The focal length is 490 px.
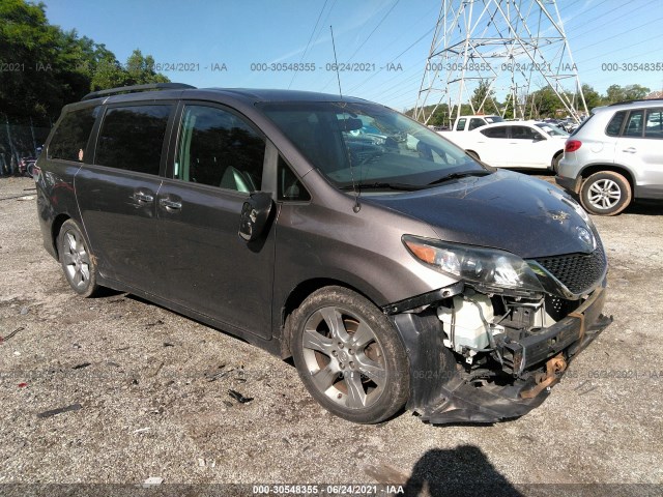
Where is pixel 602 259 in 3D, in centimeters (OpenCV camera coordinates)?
(164, 7, 299)

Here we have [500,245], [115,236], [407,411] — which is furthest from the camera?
[115,236]

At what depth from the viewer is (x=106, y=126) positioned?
422 cm

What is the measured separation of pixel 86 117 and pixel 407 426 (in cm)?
386

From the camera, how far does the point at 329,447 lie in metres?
2.59

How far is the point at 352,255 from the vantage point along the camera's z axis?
8.41 feet

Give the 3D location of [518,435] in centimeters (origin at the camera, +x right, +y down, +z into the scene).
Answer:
(100, 100, 265)

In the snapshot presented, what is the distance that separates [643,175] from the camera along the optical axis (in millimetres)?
7559

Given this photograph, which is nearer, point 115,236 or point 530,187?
point 530,187

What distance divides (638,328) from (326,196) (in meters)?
2.82

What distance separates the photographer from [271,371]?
339cm

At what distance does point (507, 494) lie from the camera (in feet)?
7.39

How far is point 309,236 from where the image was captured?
8.95 feet

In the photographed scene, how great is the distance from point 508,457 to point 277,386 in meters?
1.43

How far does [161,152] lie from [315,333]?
1.82m

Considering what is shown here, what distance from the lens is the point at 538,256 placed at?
97.7 inches

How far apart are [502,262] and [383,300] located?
601 millimetres

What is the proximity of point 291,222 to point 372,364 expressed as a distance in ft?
2.98

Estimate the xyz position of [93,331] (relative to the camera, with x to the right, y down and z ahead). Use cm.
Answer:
(-196, 69, 408)

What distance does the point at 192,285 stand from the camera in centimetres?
345

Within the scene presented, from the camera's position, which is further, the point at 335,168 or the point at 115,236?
the point at 115,236

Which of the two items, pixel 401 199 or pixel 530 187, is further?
pixel 530 187

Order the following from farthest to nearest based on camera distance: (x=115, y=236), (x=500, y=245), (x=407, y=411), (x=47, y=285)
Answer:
(x=47, y=285) → (x=115, y=236) → (x=407, y=411) → (x=500, y=245)
